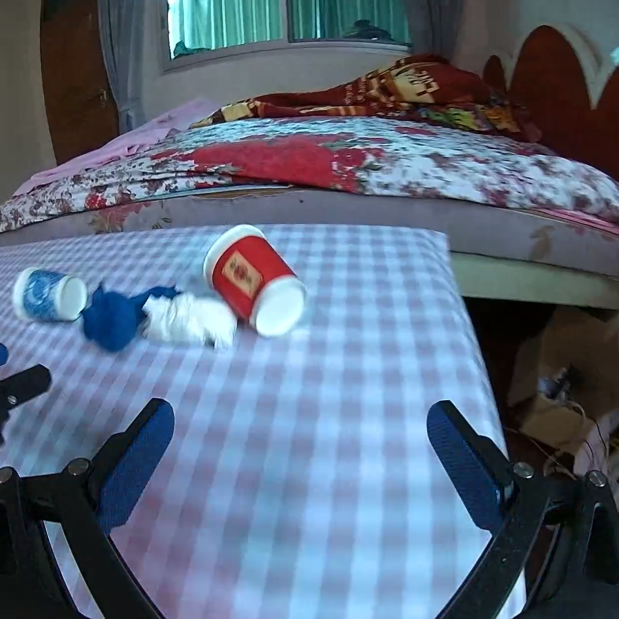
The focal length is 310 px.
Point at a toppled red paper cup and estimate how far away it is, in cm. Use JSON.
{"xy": [253, 284], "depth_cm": 23.6}
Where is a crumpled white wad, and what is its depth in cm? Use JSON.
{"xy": [188, 320], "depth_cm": 23.7}
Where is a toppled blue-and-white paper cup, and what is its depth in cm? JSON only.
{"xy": [47, 294], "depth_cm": 26.0}
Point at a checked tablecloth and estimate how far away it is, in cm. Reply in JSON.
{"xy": [346, 367], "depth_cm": 22.7}
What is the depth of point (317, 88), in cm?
144.7
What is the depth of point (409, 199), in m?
0.44
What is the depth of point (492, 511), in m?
0.06
